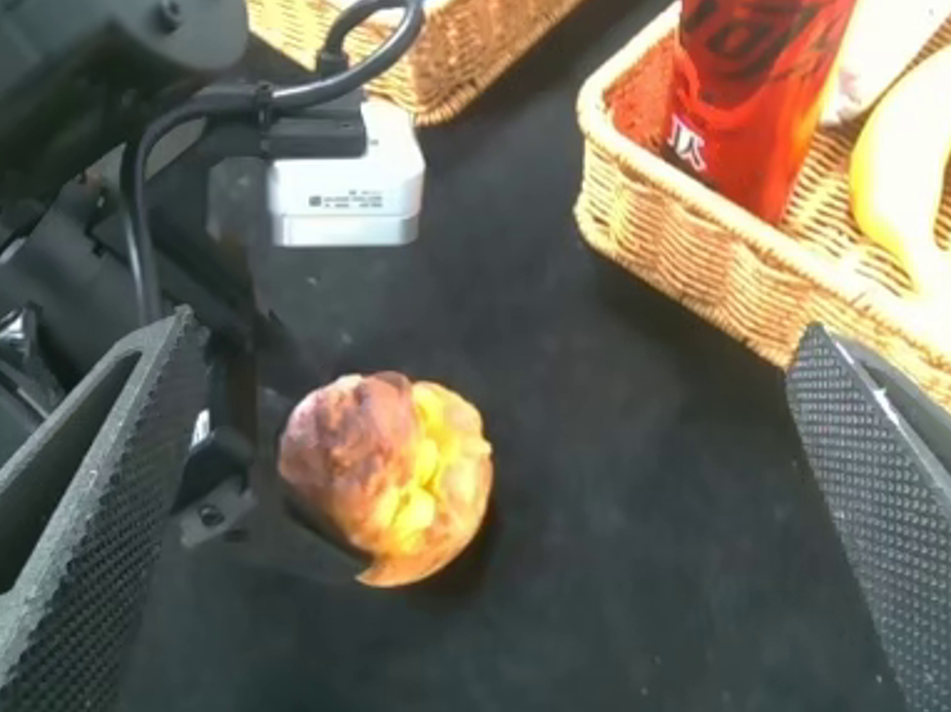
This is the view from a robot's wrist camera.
If this photo were cut into a left photo and a right photo, which one, left or right, would the woven wicker basket at x=703, y=252 mostly fit into?
Answer: Right.
Say the woven wicker basket at x=703, y=252 is blown leftward. Does it drift toward the edge or the middle of the image?
Answer: The middle.
